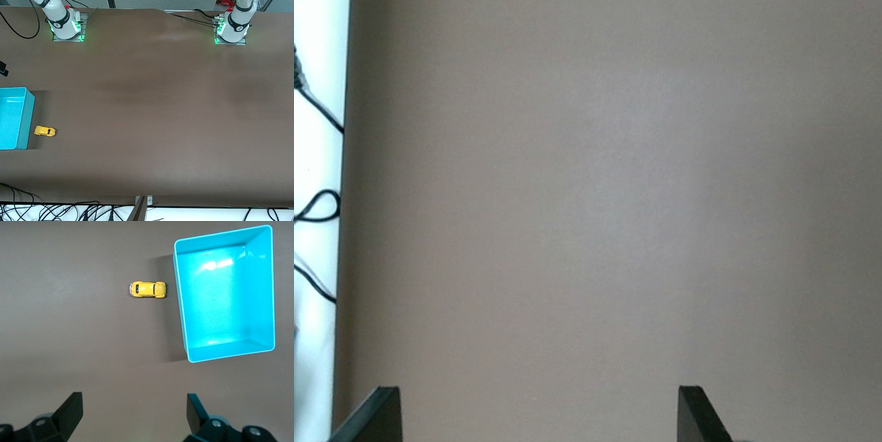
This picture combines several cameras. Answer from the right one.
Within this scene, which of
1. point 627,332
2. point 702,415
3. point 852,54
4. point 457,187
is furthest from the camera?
point 457,187

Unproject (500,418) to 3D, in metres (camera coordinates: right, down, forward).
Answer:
(-0.105, 0.235, 0.555)

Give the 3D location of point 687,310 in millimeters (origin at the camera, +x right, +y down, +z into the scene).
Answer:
(102, 93, 492)

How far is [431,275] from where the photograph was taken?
56.4cm

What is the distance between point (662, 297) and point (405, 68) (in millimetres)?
401

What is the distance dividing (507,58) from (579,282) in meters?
0.26

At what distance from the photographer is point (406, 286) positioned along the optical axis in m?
0.57

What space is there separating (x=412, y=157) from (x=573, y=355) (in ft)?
0.99

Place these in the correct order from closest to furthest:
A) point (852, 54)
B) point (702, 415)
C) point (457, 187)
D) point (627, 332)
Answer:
point (702, 415), point (852, 54), point (627, 332), point (457, 187)

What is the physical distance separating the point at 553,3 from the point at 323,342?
1.645ft

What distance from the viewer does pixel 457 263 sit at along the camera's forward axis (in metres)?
0.55

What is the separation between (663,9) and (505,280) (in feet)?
1.11

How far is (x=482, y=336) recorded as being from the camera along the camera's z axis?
55.3cm

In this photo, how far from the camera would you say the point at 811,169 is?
454 millimetres

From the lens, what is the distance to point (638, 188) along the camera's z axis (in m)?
0.50

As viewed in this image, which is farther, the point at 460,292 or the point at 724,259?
the point at 460,292

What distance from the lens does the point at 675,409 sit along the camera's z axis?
0.50 metres

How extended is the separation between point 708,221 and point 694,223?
13 mm

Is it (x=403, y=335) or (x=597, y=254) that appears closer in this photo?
(x=597, y=254)

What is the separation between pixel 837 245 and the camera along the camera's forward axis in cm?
45.3

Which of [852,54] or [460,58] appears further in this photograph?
[460,58]

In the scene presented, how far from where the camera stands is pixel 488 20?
52.4 centimetres

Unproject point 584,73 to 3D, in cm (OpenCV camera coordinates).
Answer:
(-0.5, -15.8, 50.2)
